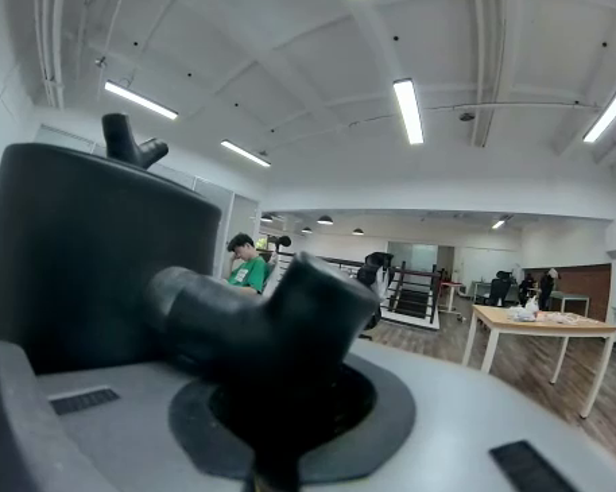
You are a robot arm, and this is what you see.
1. What's the camera depth reading for the point at 289,190? Round it. Spell it out.
Five hundred eighty-nine centimetres
2. Looking at this photo, what's the depth of the point at 247,47? Round it. Spell it out.
Two hundred twenty-four centimetres
3. What distance is the point at 463,81 from the camera at? Round it. Spell it out.
Two hundred eight centimetres
4. Tell me which of the point at 336,148 and the point at 410,155 is more distant from the lens.
The point at 336,148
5. Give me the range from the camera to the point at 337,205. Round it. Spell it out.
Four hundred ninety-nine centimetres
6. Work out how far the point at 417,181 is from the camera's viewpoint. Round it. Spell it out.
Three hundred ninety-five centimetres
7. Distance between the point at 337,205 and the point at 410,155 please
Round it. Spell it out.
Two hundred six centimetres
